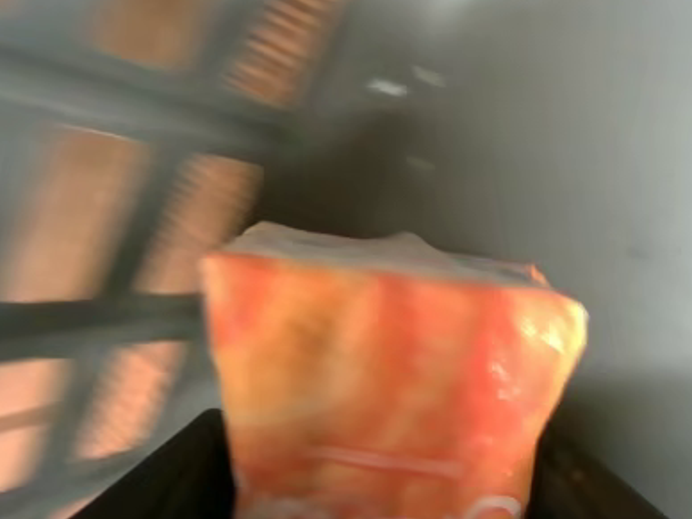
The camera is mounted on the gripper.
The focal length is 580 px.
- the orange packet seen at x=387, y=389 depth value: 2.6in
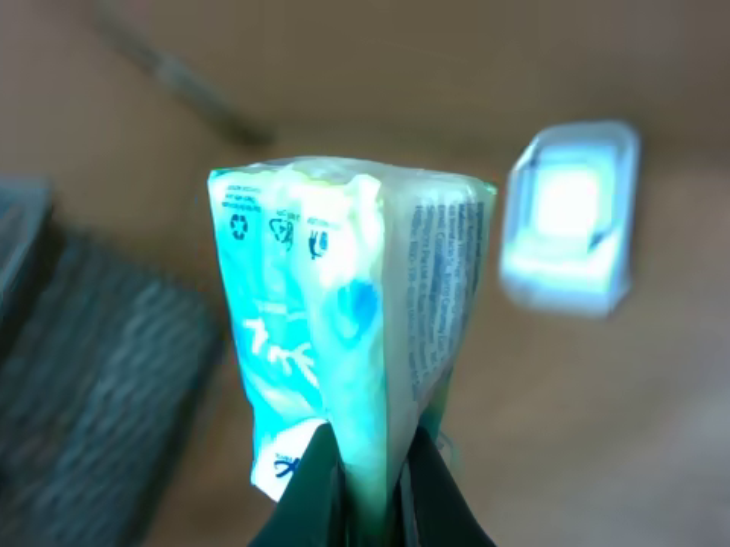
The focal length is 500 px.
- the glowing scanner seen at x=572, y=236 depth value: 15.0in
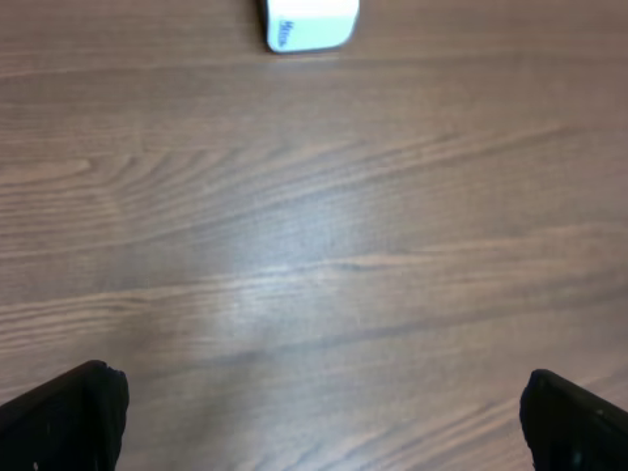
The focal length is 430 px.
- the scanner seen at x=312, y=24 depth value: 16.1in
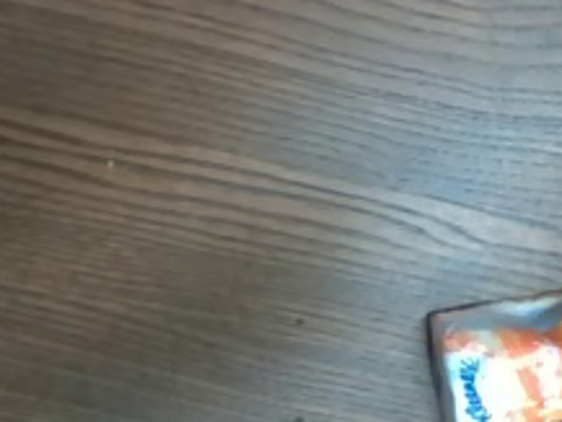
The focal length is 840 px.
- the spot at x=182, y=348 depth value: 14.2in
